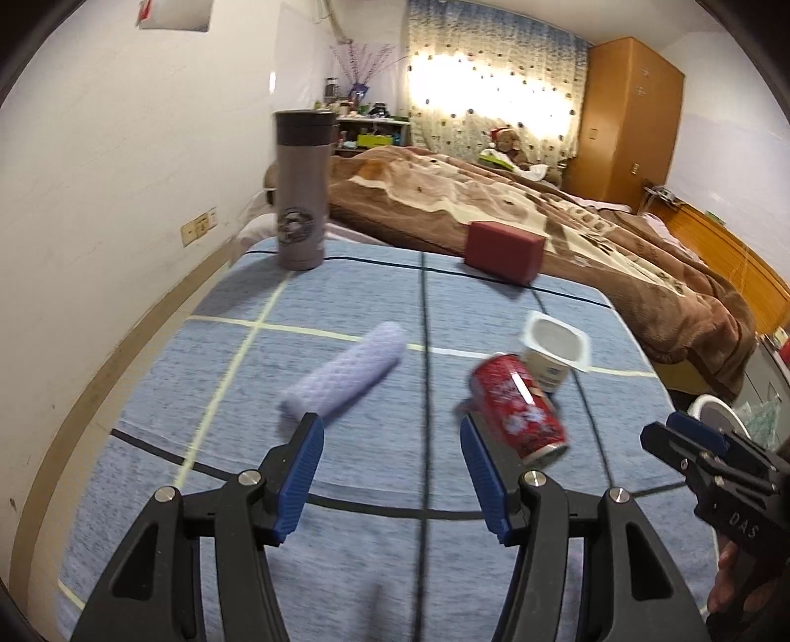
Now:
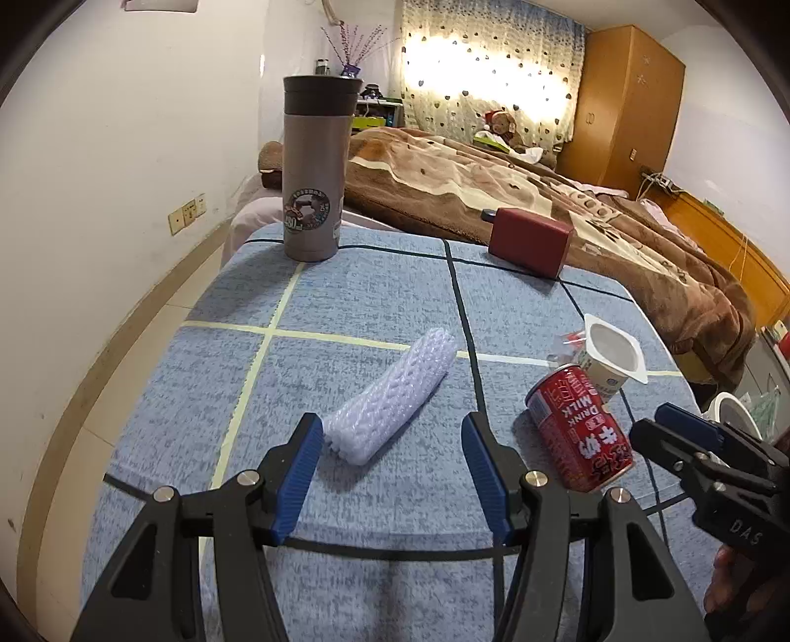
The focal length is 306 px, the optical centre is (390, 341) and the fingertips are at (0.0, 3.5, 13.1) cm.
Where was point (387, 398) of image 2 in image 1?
[335, 374]
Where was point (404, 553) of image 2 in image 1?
[339, 502]
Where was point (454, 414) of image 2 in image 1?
[399, 394]
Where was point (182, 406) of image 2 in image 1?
[180, 378]
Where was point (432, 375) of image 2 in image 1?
[379, 359]
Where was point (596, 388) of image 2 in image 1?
[532, 375]
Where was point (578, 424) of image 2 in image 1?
[504, 403]
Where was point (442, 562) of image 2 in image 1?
[371, 515]
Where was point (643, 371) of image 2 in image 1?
[587, 361]
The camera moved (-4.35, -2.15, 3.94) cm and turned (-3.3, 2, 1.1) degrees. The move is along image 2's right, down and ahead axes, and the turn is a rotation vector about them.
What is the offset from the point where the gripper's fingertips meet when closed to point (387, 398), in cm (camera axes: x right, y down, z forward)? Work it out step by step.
Same point in image 1: (335, 374)
Lens distortion: small
Without the rotation = (335, 374) rotated by (3.3, -2, -1.1) degrees = (325, 358)
Parallax in x = 325 − 387 = -62 px
Pixels from centre = 325 − 390 = -65 px
Depth = (focal length × move right − pixels from centre × move ahead) / parallax = (306 × (-4.35) − (-65) × 3.94) / (-62) = (-1331.1 − (-256.1)) / (-62) = -1075 / (-62) = 17.3 cm
Right of the camera = (x − centre x) × depth / focal length = (387 − 390) × 17.3 / 306 = -0.2 cm
Down from the camera = (y − centre y) × depth / focal length = (398 − 341) × 17.3 / 306 = 3.2 cm
Offset = (right, down, depth) − fingertips = (-0.2, 3.2, 17.3) − (0.0, 3.5, 13.1) = (-0.2, -0.3, 4.2) cm
Between the fingers? no
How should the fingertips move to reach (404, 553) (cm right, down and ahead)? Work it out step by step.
Same point in image 1: (339, 502)
Lens distortion: too large to triangulate
Estimated depth ≈ 13.2 cm
Right of the camera ≈ 0.7 cm
Down from the camera ≈ 11.1 cm
Offset = (right, down, depth) − fingertips = (0.7, 11.1, 13.2) − (0.0, 3.5, 13.1) = (0.7, 7.6, 0.1) cm
Between the fingers? no
